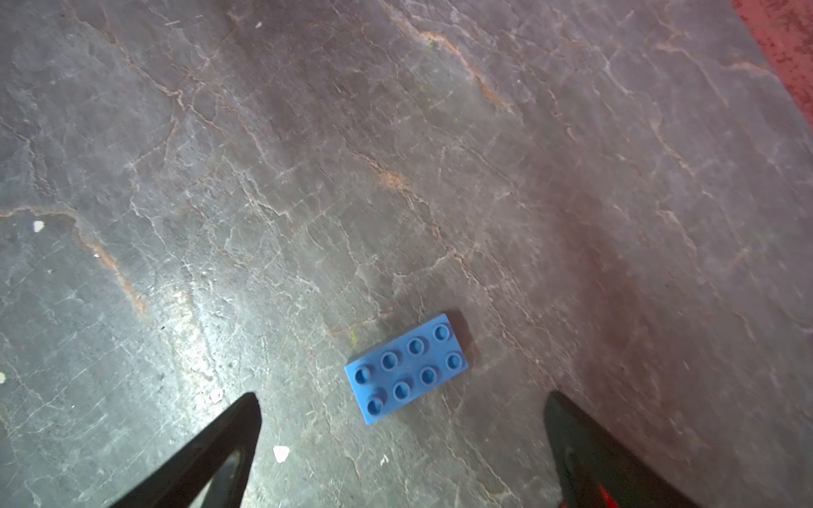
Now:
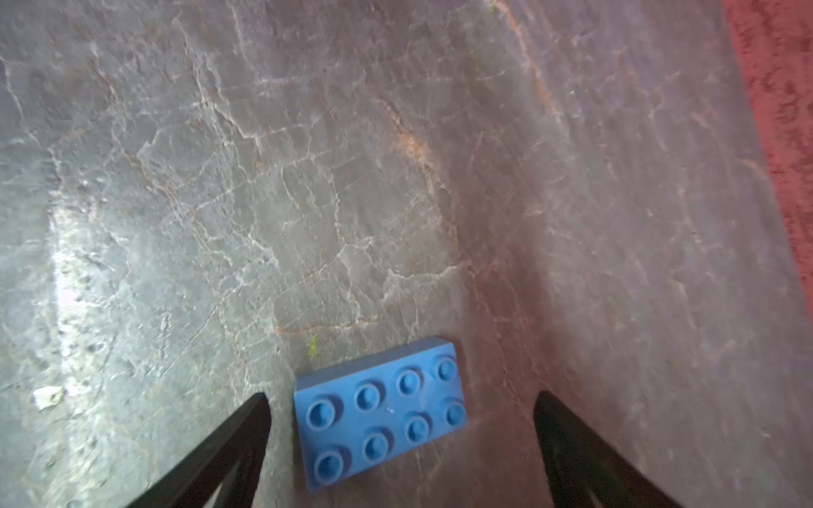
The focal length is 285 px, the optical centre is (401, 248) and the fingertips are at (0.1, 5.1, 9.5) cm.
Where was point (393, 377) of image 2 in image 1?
[404, 345]
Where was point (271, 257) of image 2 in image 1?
[313, 286]
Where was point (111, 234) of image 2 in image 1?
[223, 298]
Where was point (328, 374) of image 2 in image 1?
[364, 352]
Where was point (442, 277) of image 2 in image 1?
[435, 268]
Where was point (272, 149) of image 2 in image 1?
[297, 216]
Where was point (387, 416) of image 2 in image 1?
[405, 370]
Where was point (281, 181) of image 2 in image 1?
[308, 235]
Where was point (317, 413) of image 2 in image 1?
[361, 377]
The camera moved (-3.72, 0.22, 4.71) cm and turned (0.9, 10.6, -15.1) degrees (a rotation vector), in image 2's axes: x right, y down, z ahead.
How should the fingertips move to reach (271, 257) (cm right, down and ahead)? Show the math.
Same point in image 1: (313, 286)
Lens distortion: small
Without the rotation = (313, 286) rotated by (-0.9, -10.6, 15.1) degrees = (243, 260)
Disparity in x = 243 - 271 = -28 px
Pixels from centre = 243 - 401 = -158 px
Depth = (focal length × move right - pixels from centre × move ahead) / disparity = (285 × (-3.72) - (-158) × 4.71) / (-28) = (-1060.2 - (-744.18)) / (-28) = -316.02 / (-28) = 11.3 cm
Right of the camera = (x - centre x) × depth / focal length = (271 - 401) × 11.3 / 285 = -5.2 cm
Down from the camera = (y - centre y) × depth / focal length = (257 - 248) × 11.3 / 285 = 0.4 cm
From the fingertips = (right, down, depth) - fingertips = (-5.2, 0.4, 11.3) - (0.1, 5.1, 9.5) = (-5.3, -4.7, 1.8) cm
Between the fingers? no
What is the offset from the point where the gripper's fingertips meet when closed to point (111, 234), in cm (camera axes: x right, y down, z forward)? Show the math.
Same point in image 1: (223, 298)
Lens distortion: small, but non-square pixels can throw off triangulation
Estimated depth ≈ 10.3 cm
Right of the camera = (x - centre x) × depth / focal length = (111 - 401) × 10.3 / 285 = -10.5 cm
Down from the camera = (y - centre y) × depth / focal length = (234 - 248) × 10.3 / 285 = -0.5 cm
From the fingertips = (right, down, depth) - fingertips = (-10.5, -0.5, 10.3) - (0.1, 5.1, 9.5) = (-10.6, -5.6, 0.8) cm
Between the fingers? no
